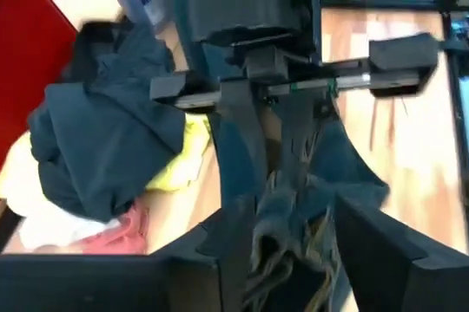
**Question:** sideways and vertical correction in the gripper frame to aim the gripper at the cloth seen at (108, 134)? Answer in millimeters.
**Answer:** Left 242 mm; down 51 mm

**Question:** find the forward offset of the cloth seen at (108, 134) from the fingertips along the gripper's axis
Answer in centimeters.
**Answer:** About 30.0 cm

